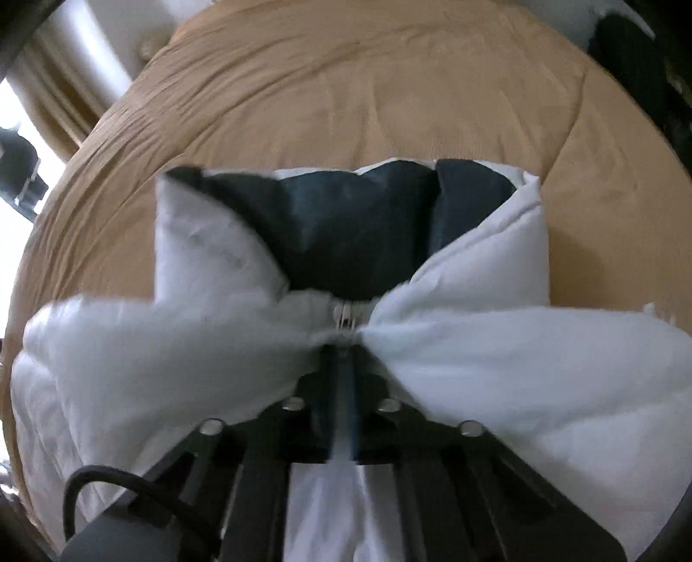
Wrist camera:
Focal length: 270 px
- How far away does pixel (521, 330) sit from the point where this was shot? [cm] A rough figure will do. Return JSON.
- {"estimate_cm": 10}
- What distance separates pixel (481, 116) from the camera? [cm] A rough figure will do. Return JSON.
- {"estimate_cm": 24}
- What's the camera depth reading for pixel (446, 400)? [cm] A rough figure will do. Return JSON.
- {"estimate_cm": 10}
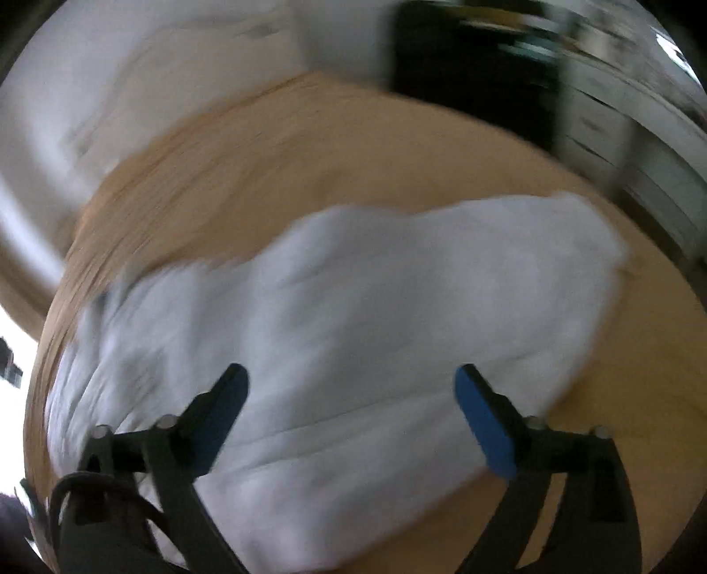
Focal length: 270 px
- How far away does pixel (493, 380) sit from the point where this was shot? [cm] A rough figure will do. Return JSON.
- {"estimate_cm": 17}
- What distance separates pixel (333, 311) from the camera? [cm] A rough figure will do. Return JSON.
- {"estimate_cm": 20}
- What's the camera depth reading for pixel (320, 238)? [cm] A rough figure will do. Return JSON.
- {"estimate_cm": 23}
